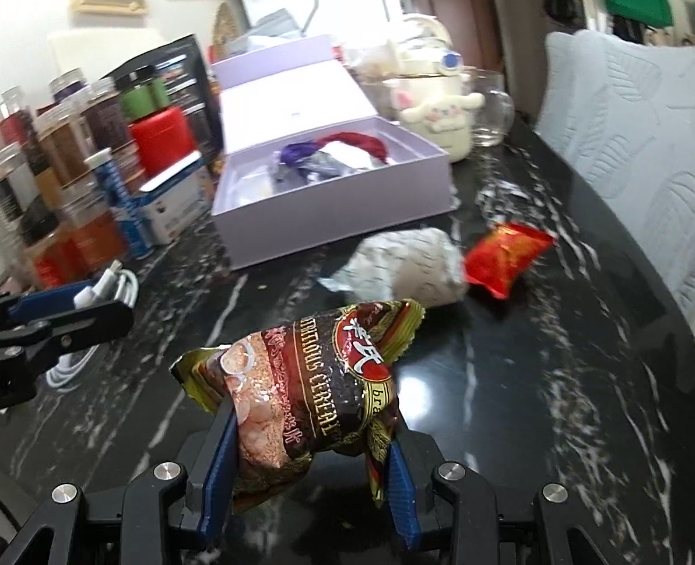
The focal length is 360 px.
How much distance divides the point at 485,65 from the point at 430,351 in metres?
4.13

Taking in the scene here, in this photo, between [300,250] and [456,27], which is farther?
[456,27]

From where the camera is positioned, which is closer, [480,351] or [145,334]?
[480,351]

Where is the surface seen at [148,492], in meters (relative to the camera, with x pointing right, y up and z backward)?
(-0.042, -0.045, -0.059)

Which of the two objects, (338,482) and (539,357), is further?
(539,357)

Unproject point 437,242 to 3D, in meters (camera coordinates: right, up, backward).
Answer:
(0.054, 0.024, -0.208)

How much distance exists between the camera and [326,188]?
0.983 ft

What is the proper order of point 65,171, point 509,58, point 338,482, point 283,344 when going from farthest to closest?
point 509,58 > point 65,171 > point 338,482 > point 283,344

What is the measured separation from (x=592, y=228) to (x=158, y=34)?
0.97 metres

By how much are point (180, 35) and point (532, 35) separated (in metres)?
3.05

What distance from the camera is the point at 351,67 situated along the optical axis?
1.891 ft

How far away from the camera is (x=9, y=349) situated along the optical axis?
8.2 centimetres

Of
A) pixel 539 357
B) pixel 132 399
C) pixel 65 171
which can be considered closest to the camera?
pixel 539 357

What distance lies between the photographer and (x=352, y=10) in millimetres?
928

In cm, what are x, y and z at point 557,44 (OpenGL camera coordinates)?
(61.8, 68.6, -72.9)

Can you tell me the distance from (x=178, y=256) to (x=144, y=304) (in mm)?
83

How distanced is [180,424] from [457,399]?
0.541 feet

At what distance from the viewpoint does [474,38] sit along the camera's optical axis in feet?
9.96

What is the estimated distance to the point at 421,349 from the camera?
0.691ft

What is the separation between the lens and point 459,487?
0.223 ft

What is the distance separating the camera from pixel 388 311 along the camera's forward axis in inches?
5.13

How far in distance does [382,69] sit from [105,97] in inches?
18.33

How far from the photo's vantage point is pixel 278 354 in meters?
0.11
